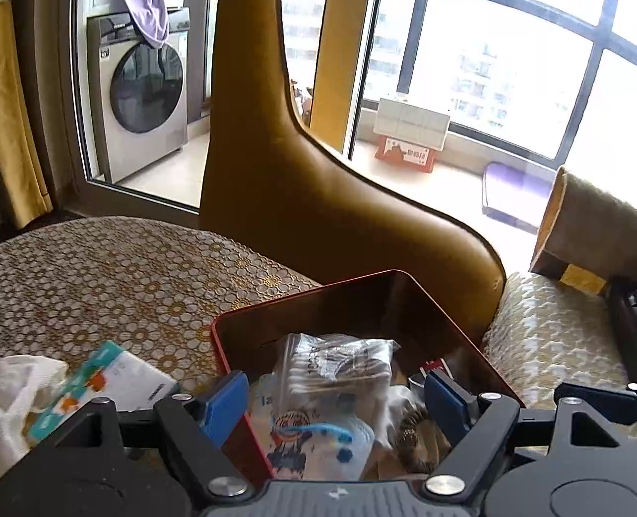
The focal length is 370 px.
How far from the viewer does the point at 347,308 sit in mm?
327

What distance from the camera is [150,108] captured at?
159.6 centimetres

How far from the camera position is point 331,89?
0.78m

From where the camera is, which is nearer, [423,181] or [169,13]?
[169,13]

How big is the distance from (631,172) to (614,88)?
0.58 m

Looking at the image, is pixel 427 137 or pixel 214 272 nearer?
pixel 214 272

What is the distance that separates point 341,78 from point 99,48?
1.12 m

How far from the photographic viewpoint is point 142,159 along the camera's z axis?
5.456 feet

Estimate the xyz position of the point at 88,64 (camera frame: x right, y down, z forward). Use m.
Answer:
(-0.936, -0.805, 1.144)

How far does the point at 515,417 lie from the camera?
78mm

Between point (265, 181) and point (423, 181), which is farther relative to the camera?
point (423, 181)

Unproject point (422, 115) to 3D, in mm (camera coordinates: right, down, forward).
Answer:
(563, -802, 1897)

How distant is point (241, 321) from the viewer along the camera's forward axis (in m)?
0.28

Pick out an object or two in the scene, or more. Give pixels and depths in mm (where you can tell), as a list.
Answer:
- red tin (290, 295)
- tan leather chair (320, 205): 634 mm
- purple cloth (144, 12): 1245 mm
- cotton-swab bag (335, 364): 246 mm
- washing machine (144, 106): 1552 mm

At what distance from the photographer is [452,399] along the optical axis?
10.6 cm

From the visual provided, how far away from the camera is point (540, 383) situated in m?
0.38

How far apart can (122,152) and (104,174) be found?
13.3 centimetres

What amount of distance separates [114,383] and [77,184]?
1403mm
